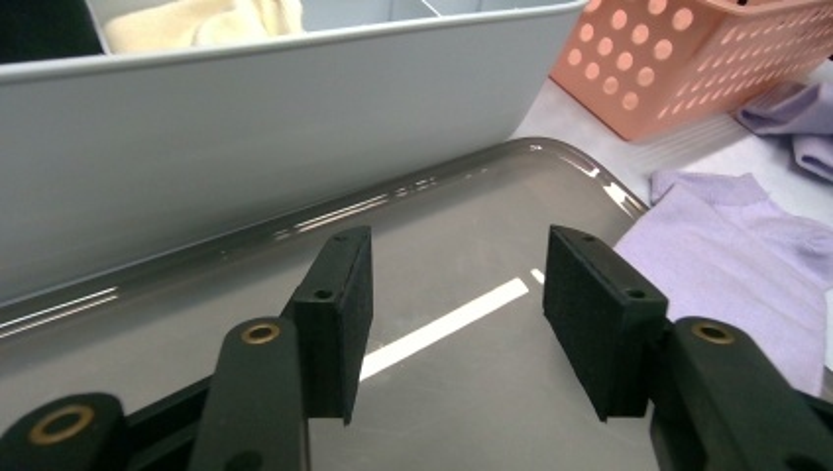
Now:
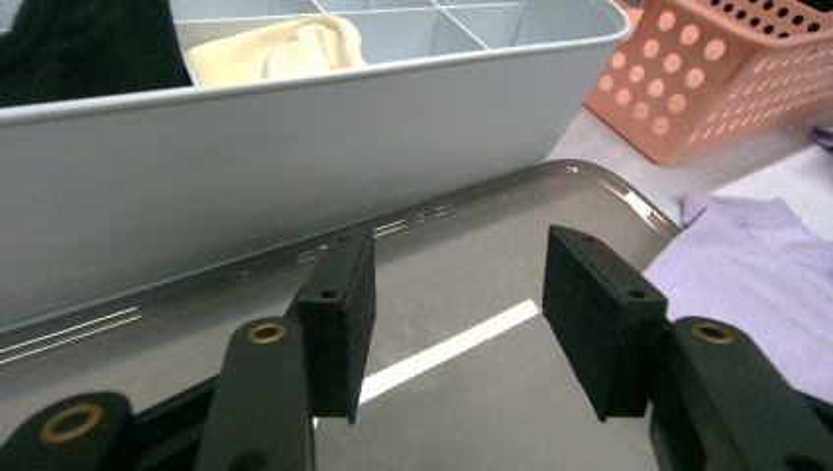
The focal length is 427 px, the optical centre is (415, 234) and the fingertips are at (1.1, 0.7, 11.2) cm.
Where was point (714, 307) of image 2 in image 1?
[679, 287]
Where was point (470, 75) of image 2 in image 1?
[431, 44]
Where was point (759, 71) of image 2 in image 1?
[727, 42]
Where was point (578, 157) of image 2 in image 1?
[547, 136]
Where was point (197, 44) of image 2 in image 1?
[118, 14]
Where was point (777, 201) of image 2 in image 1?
[746, 177]
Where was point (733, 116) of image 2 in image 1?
[703, 90]
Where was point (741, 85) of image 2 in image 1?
[710, 56]
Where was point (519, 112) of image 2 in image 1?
[479, 87]
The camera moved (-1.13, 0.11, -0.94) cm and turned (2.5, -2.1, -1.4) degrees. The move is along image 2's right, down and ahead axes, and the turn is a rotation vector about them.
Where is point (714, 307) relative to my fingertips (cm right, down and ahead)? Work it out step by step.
Match in image 1: (679, 287)
Lens distortion: small
Corrected for the turn = (679, 287) rotated by (-2.5, 2.1, 1.4) degrees = (701, 314)
Disparity in x = 701 - 714 = -13 px
Pixels from centre = 701 - 415 = 286 px
Depth = (focal length * move right - pixels from centre * move ahead) / disparity = (427 * (-1.13) - 286 * (-0.94)) / (-13) = (-482.51 - (-268.84)) / (-13) = -213.67 / (-13) = 16.4 cm
Right of the camera = (x - centre x) * depth / focal length = (714 - 415) * 16.4 / 427 = 11.5 cm
Down from the camera = (y - centre y) * depth / focal length = (307 - 234) * 16.4 / 427 = 2.8 cm
From the fingertips = (right, down, depth) - fingertips = (11.5, 2.8, 16.4) - (1.1, 0.7, 11.2) = (10.4, 2.1, 5.2) cm
Between the fingers? no
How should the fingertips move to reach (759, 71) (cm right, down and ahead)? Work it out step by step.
Match in image 1: (727, 42)
Lens distortion: small
Corrected for the turn = (727, 42) rotated by (-2.5, 2.1, 1.4) degrees = (750, 67)
Disparity in x = 750 - 759 = -9 px, too small to triangulate
Estimated depth: about 21.2 cm
Right of the camera: about 17.3 cm
Down from the camera: about -8.2 cm
From the fingertips = (right, down, depth) - fingertips = (17.3, -8.2, 21.2) - (1.1, 0.7, 11.2) = (16.2, -8.9, 10.0) cm
Between the fingers? no
